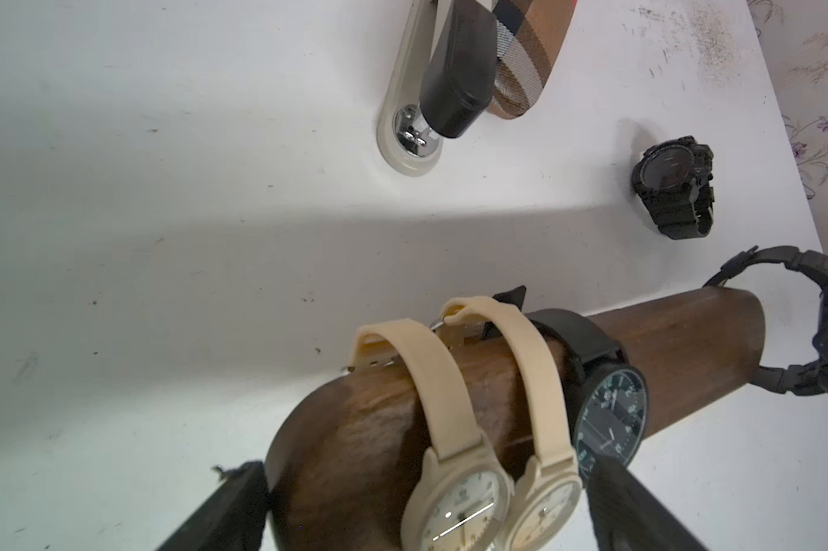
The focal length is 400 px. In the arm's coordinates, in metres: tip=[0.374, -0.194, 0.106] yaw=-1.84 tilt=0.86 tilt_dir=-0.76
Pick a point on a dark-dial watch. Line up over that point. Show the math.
Dark-dial watch: at (610, 414)
Spot straight below the gripper: (429, 478)
Offset right in the picture ≈ 0.070 m
Offset up in the picture ≈ 0.010 m
Picture right, in the arm's axes = (cos(yaw), sin(yaw)) = (cos(-1.84), sin(-1.84)) = (-0.266, -0.964)
Picture up, in the arm's axes = (-sin(yaw), cos(yaw)) = (0.964, -0.266)
Move = offset right × picture right + offset up × picture up = 0.070 × (-0.266, -0.964) + 0.010 × (0.964, -0.266) = (-0.009, -0.070) m
New position = tip + move = (0.374, -0.194) + (-0.009, -0.070) = (0.365, -0.264) m
Length of the move = √((-0.009)² + (-0.070)²) = 0.071 m
Lined up already (within 0.02 m)? 0.071 ≥ 0.02, so no
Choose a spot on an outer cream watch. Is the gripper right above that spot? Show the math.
Outer cream watch: at (454, 512)
Spot straight below the gripper: (429, 478)
Offset right in the picture ≈ 0.008 m
Offset up in the picture ≈ -0.008 m
Picture right, in the arm's axes = (cos(yaw), sin(yaw)) = (cos(-1.84), sin(-1.84)) = (-0.266, -0.964)
Picture up, in the arm's axes = (-sin(yaw), cos(yaw)) = (0.964, -0.266)
Move = offset right × picture right + offset up × picture up = 0.008 × (-0.266, -0.964) + (-0.008) × (0.964, -0.266) = (-0.010, -0.006) m
New position = tip + move = (0.374, -0.194) + (-0.010, -0.006) = (0.364, -0.200) m
Length of the move = √((-0.010)² + (-0.006)²) = 0.012 m
Lined up (within 0.02 m)? 0.012 < 0.02, so yes
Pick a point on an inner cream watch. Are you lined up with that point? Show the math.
Inner cream watch: at (538, 515)
Spot straight below the gripper: (429, 478)
Offset right in the picture ≈ 0.040 m
Offset up in the picture ≈ -0.015 m
Picture right, in the arm's axes = (cos(yaw), sin(yaw)) = (cos(-1.84), sin(-1.84)) = (-0.266, -0.964)
Picture up, in the arm's axes = (-sin(yaw), cos(yaw)) = (0.964, -0.266)
Move = offset right × picture right + offset up × picture up = 0.040 × (-0.266, -0.964) + (-0.015) × (0.964, -0.266) = (-0.025, -0.035) m
New position = tip + move = (0.374, -0.194) + (-0.025, -0.035) = (0.349, -0.229) m
Length of the move = √((-0.025)² + (-0.035)²) = 0.043 m
Lined up (within 0.02 m)? 0.043 ≥ 0.02, so no
